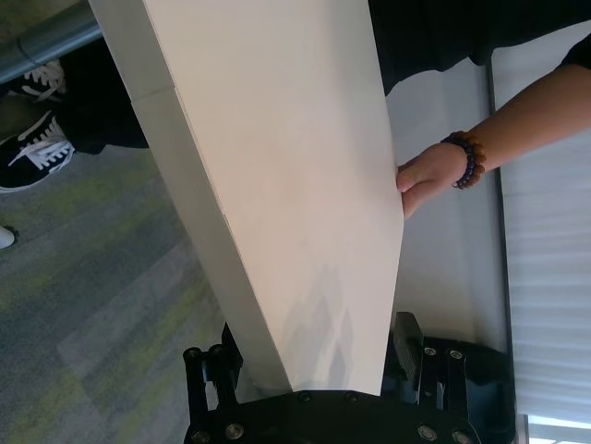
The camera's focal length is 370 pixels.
From where the camera sits, does pixel (328,282) lie nearer than pixel (104,226)?
Yes.
Looking at this photo, what's the depth of pixel (470,241), in millimeters?
1354 mm.
Distance of pixel (491,379) from the lens, in millimeters?
1432 mm.
Find the distance between pixel (168,336) and the camera. (Unit: millimeters)
1114 mm.
Estimate how far from the lens pixel (476,389) is. (Unit: millimeters)
1461 mm.
Kindly provide the distance between pixel (491,379) and pixel (470,241). (Unit: millimeters)
570 mm.
Can you tell how far pixel (500,96) is from the camera, in millimeters?
1103 mm.
